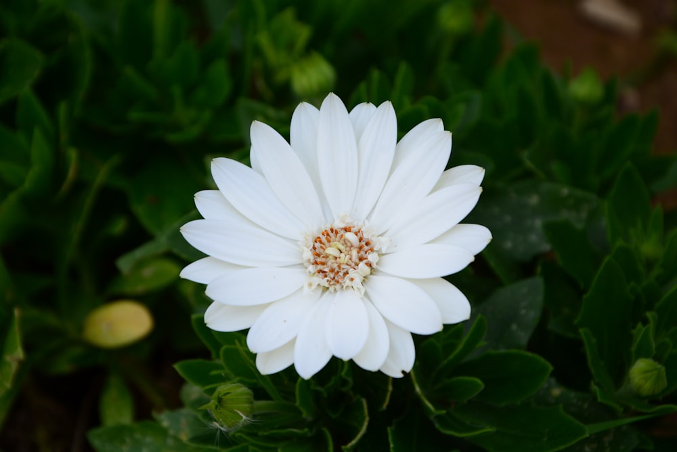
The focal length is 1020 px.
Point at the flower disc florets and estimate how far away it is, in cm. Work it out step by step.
Position in the image: (342, 256)
Edge pixels: (308, 270), (386, 239)
Size in pixels = √((386 − 308)² + (270 − 239)²) = 84 px
Physical size ≈ 1.7 cm
Distance = focal length × physical size / size in pixels = 1020 × 1.7 / 84 = 20.6 cm
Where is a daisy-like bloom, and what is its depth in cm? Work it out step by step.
Position in the image: (338, 240)
Edge pixels: (208, 295), (481, 178)
Size in pixels = √((481 − 208)² + (295 − 178)²) = 297 px
Physical size ≈ 6.0 cm
Distance = focal length × physical size / size in pixels = 1020 × 6.0 / 297 = 20.6 cm
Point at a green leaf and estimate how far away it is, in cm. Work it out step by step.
Position in the image: (530, 214)
Edge pixels: (469, 221), (596, 199)
Size in pixels = √((596 − 469)² + (221 − 199)²) = 129 px
Physical size ≈ 3.3 cm
Distance = focal length × physical size / size in pixels = 1020 × 3.3 / 129 = 26.1 cm
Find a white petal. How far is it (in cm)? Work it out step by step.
Position in the image: (336, 156)
Edge pixels: (332, 93), (342, 215)
Size in pixels = √((342 − 332)² + (215 − 93)²) = 122 px
Physical size ≈ 2.5 cm
Distance = focal length × physical size / size in pixels = 1020 × 2.5 / 122 = 20.9 cm
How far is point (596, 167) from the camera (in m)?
0.279
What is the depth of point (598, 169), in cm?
28.0
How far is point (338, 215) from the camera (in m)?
0.217
